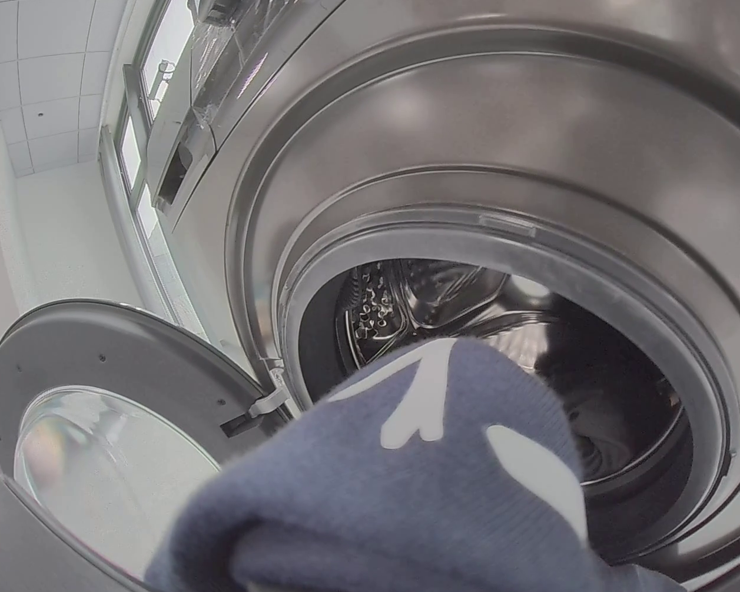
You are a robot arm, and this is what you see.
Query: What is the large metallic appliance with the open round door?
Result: A front-loading washing machine
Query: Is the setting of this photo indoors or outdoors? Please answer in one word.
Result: Indoors
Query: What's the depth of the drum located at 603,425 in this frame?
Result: approximately 22.7cm
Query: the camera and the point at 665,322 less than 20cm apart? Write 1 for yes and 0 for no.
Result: 1
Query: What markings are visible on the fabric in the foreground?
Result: The fabric bears smooth white shapes on a blue-grey background.
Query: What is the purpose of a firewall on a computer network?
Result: A firewall monitors network traffic and blocks connections that are not permitted by its rules.
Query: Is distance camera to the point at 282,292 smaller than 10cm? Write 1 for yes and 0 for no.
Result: 0
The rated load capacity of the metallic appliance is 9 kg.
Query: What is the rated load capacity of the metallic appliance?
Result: 9 kg
